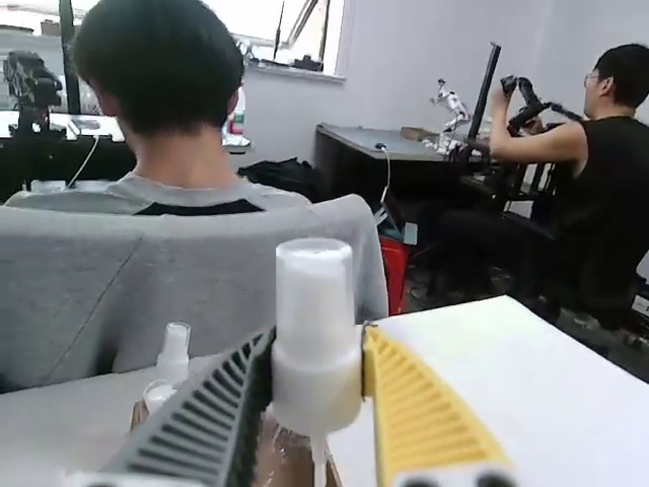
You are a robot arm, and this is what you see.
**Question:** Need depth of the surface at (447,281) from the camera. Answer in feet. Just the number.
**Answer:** 6.5

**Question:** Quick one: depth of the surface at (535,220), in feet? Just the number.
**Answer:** 5.6

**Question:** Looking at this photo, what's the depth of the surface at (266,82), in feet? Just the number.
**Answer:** 7.5

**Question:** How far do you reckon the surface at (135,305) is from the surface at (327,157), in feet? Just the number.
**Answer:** 7.3

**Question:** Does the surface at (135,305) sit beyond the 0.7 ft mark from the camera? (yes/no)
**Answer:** yes

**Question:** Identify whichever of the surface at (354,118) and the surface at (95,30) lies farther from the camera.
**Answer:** surface at (354,118)

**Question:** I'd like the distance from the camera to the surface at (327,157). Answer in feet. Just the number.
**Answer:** 8.5

